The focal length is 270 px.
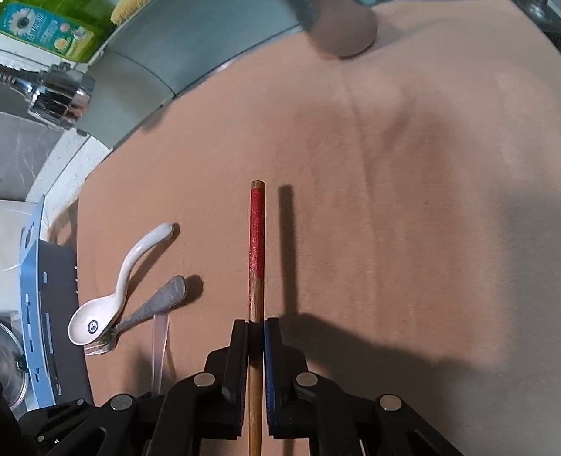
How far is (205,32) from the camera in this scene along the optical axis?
0.203 meters

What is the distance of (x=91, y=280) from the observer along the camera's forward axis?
0.800ft

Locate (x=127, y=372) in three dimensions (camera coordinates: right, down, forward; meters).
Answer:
(-0.138, 0.128, 0.189)

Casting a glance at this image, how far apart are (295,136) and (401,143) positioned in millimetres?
59

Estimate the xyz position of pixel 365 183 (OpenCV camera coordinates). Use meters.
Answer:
(0.042, -0.022, 0.127)

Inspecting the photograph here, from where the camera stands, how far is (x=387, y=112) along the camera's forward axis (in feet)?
0.416

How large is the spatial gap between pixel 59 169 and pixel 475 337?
66.4 cm

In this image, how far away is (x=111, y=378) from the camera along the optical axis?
203mm

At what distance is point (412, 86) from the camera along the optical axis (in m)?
0.122

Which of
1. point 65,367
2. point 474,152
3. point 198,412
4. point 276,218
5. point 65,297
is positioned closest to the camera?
point 198,412

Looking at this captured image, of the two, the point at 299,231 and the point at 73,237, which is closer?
the point at 299,231

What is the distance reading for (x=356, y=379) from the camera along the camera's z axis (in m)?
0.111

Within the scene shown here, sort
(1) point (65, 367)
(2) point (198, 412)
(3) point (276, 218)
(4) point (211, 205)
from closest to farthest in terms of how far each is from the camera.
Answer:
(2) point (198, 412), (3) point (276, 218), (4) point (211, 205), (1) point (65, 367)

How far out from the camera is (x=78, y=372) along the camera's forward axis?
231 mm

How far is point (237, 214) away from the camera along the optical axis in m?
0.158

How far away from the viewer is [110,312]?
0.644 ft

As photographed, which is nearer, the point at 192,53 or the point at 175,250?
the point at 175,250

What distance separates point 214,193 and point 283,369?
12.1 centimetres

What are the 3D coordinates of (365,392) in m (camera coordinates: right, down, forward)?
(0.043, 0.076, 0.107)

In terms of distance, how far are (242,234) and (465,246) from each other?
0.118 m

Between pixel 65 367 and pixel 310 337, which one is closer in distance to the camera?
pixel 310 337

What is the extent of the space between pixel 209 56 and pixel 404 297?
271mm

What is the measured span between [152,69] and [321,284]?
269mm
